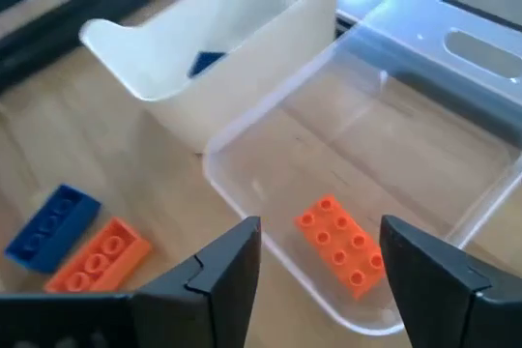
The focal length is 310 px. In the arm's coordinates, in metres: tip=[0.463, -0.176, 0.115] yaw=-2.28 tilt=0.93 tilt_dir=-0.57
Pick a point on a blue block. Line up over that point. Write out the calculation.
Blue block: pixel (38, 249)
Going straight down, the gripper lands at: (342, 295)
Gap right in the picture ≈ -0.224 m
Gap up in the picture ≈ 0.033 m
Picture right, in the arm's axes = (cos(yaw), sin(yaw)) = (cos(-2.28), sin(-2.28)) = (-0.651, -0.759)
Picture up, in the arm's axes = (-sin(yaw), cos(yaw)) = (0.759, -0.651)
Move = gap right × picture right + gap up × picture up = -0.224 × (-0.651, -0.759) + 0.033 × (0.759, -0.651) = (0.171, 0.149) m
New position = tip + move = (0.463, -0.176) + (0.171, 0.149) = (0.634, -0.027) m
Distance to move = √(0.171² + 0.149²) = 0.227 m
Lined up already (within 0.02 m)? 0.227 ≥ 0.02, so no
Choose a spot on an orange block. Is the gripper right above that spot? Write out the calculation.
Orange block: pixel (96, 271)
Going straight down, the gripper lands at: (342, 295)
Gap right in the picture ≈ -0.170 m
Gap up in the picture ≈ 0.015 m
Picture right, in the arm's axes = (cos(yaw), sin(yaw)) = (cos(-2.28), sin(-2.28)) = (-0.651, -0.759)
Picture up, in the arm's axes = (-sin(yaw), cos(yaw)) = (0.759, -0.651)
Move = gap right × picture right + gap up × picture up = -0.170 × (-0.651, -0.759) + 0.015 × (0.759, -0.651) = (0.122, 0.119) m
New position = tip + move = (0.463, -0.176) + (0.122, 0.119) = (0.585, -0.057) m
Distance to move = √(0.122² + 0.119²) = 0.170 m
Lined up (within 0.02 m)? 0.170 ≥ 0.02, so no
